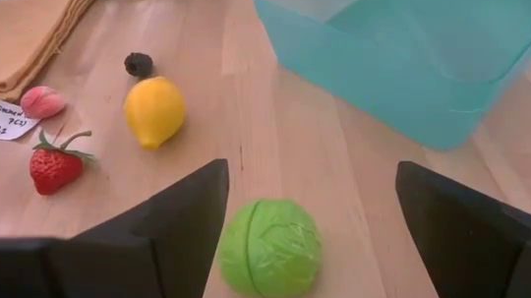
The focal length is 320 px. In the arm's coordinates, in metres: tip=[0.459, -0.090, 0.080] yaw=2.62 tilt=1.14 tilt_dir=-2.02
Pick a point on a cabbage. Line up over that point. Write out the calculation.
Cabbage: at (268, 247)
Spot straight below the gripper: (328, 275)
Error right in the image ~ -0.025 m
Error up in the image ~ -0.001 m
Image right, in the arm's axes = (cos(yaw), sin(yaw)) = (cos(2.62), sin(2.62)) = (-0.867, 0.498)
Image up, in the arm's axes = (-sin(yaw), cos(yaw)) = (-0.498, -0.867)
Move = error right * image right + error up * image up = -0.025 * (-0.867, 0.498) + (-0.001) * (-0.498, -0.867) = (0.022, -0.012) m
Target = tip + move = (0.459, -0.090) + (0.022, -0.012) = (0.481, -0.102) m
Length of the move = sqrt(0.022**2 + (-0.012)**2) = 0.025 m
Lined up to begin with (within 0.02 m)? 0.025 >= 0.02, so no
